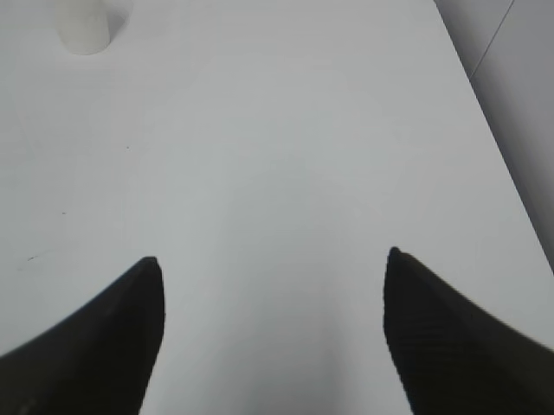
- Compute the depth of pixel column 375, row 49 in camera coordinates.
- 55.8 cm
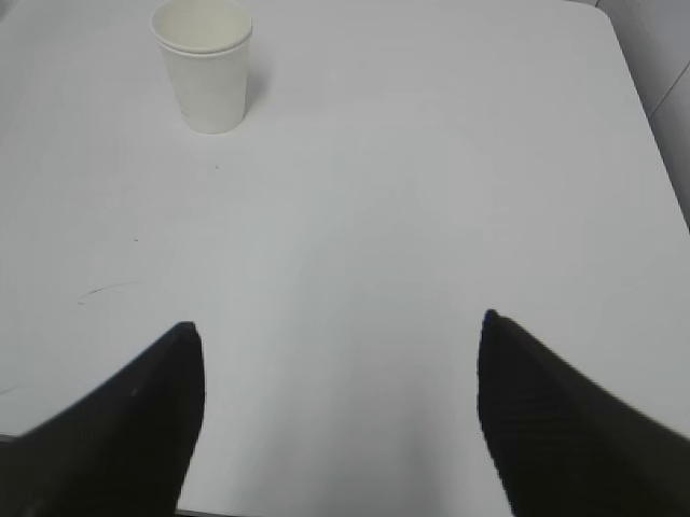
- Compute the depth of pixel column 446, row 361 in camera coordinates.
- 34.5 cm
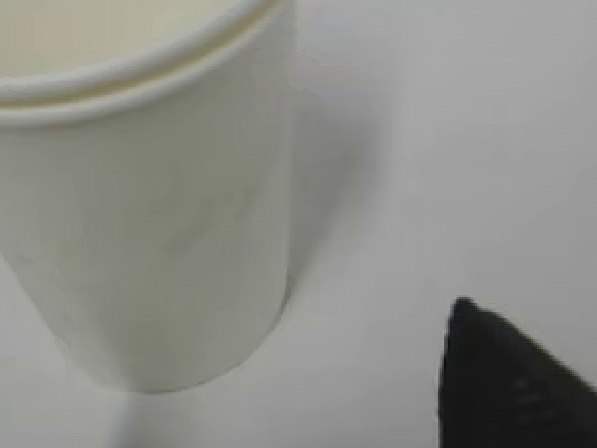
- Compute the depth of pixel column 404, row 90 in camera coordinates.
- 24.3 cm
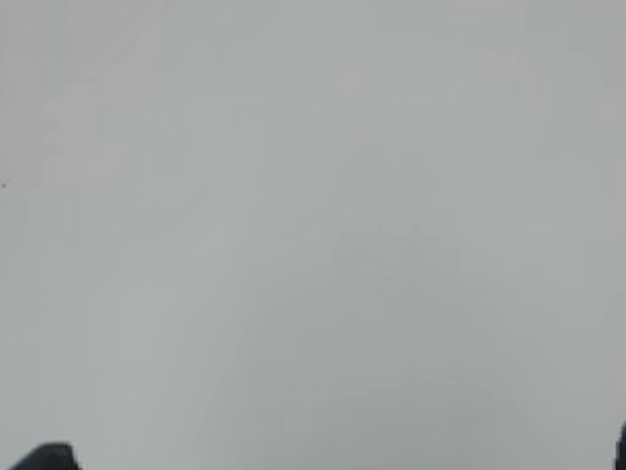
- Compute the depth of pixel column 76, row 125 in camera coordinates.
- 45.5 cm
